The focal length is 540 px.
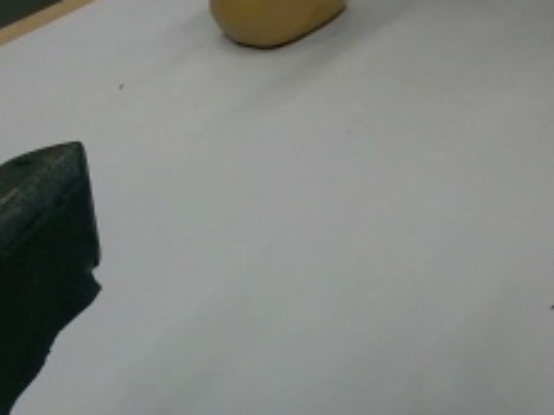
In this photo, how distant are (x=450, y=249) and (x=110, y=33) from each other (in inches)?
11.60

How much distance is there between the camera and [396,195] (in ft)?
0.671

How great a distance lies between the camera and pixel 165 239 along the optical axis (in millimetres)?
210

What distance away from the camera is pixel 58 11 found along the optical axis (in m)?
0.462

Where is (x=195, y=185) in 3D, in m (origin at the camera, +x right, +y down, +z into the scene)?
(-0.035, -0.010, 0.232)

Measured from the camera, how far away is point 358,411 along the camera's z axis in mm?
146

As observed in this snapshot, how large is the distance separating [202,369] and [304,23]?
0.690 ft

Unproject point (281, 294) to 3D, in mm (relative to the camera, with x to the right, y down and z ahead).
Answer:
(2, 29, 180)

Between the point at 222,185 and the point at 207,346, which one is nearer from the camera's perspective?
the point at 207,346

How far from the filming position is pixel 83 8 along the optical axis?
1.388 feet

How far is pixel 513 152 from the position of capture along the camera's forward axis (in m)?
0.209

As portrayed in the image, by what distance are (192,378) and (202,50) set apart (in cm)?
22.1

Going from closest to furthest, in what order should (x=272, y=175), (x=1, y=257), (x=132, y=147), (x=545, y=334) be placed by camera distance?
(x=1, y=257) < (x=545, y=334) < (x=272, y=175) < (x=132, y=147)

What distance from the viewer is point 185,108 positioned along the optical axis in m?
0.281

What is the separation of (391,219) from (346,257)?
0.93 inches

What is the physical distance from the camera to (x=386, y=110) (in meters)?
0.245

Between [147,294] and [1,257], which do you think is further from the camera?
[147,294]

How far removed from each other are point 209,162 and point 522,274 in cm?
13.7

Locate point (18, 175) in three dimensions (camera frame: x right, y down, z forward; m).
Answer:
(-0.041, -0.005, 0.086)

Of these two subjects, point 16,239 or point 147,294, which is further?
point 147,294

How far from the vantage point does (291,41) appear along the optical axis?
0.313m

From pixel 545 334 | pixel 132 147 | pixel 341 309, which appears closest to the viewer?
pixel 545 334
